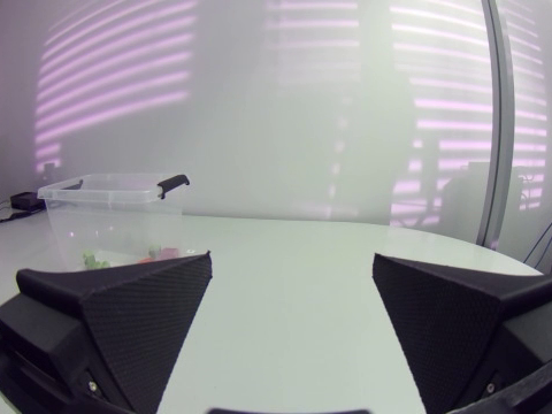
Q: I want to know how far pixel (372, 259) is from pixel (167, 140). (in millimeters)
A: approximately 706 millimeters
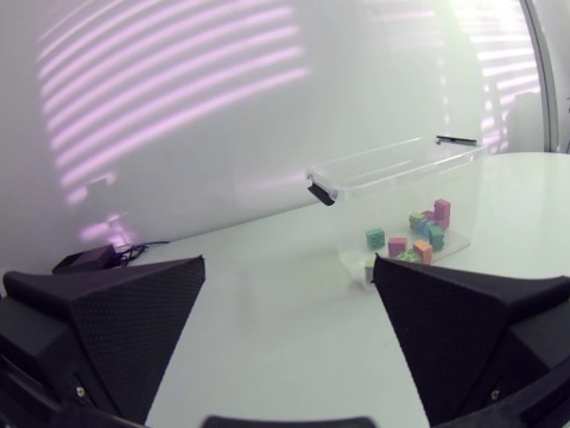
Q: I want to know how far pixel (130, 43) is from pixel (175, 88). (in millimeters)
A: approximately 232 millimeters
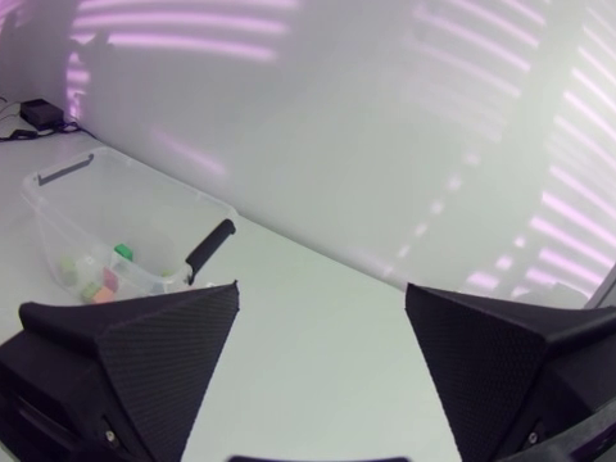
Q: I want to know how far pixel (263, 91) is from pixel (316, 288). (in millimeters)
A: approximately 453 millimeters
